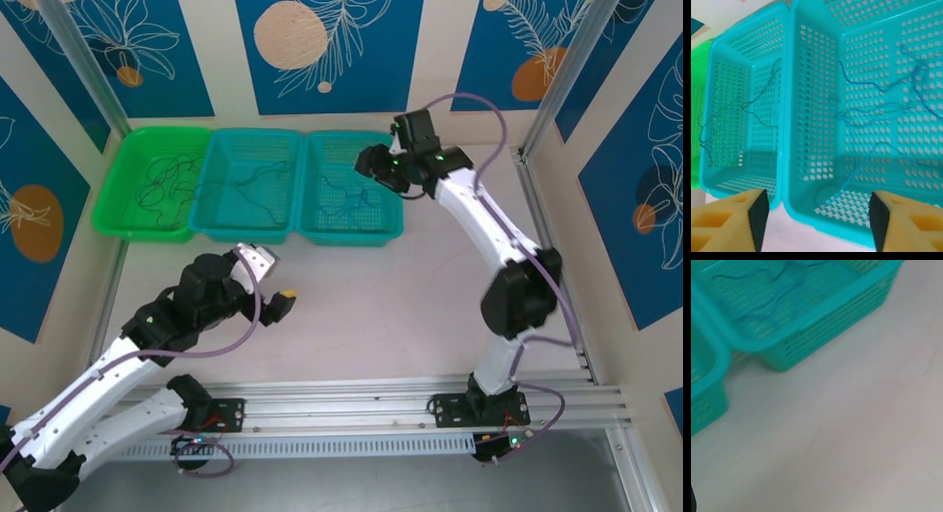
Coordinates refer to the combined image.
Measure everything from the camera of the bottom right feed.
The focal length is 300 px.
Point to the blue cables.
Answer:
[778,276]

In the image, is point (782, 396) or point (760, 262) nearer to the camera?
point (782, 396)

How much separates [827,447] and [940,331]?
0.221 m

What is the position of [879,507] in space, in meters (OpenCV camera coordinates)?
(0.063, 0.121, 0.292)

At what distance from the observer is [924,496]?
29.0 centimetres

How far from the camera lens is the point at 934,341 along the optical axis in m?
0.383

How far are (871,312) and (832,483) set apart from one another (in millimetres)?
247

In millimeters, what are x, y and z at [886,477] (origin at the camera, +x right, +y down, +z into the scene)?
(73, 96, 305)

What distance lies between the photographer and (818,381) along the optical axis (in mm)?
378

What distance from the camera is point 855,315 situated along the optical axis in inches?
15.39

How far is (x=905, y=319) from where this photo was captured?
16.09 inches

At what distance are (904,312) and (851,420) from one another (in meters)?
0.184

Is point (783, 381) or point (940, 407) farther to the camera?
point (783, 381)

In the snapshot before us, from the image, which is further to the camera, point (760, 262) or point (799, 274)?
point (760, 262)

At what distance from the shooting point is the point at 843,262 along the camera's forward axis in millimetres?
469

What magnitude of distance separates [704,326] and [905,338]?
250 millimetres

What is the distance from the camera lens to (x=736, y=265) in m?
0.521

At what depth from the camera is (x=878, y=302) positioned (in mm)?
408
